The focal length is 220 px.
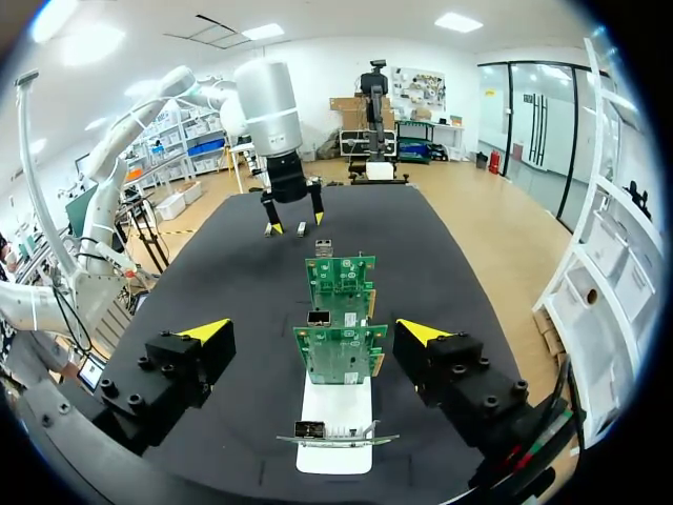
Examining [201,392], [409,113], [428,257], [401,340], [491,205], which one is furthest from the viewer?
[409,113]

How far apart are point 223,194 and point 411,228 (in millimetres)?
3116

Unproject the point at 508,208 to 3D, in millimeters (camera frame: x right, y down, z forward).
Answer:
(2309, -449, 2010)

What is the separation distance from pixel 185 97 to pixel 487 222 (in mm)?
2474

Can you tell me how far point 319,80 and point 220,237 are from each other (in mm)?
3831

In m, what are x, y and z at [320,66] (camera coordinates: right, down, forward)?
(-0.035, -3.092, 2.939)

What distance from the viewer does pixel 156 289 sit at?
0.39 meters

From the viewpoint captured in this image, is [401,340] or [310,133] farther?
[310,133]

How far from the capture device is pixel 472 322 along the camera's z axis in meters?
0.27

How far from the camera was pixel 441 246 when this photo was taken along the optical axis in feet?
1.40

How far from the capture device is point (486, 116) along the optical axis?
307.4 cm

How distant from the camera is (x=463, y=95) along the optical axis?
3.02 metres

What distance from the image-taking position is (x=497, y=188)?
249.0 cm

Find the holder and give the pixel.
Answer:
(334, 455)

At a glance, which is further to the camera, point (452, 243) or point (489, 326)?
point (452, 243)

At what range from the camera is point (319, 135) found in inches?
144.67

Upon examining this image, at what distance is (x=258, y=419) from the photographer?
0.20 meters

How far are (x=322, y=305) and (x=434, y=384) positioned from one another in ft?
0.62
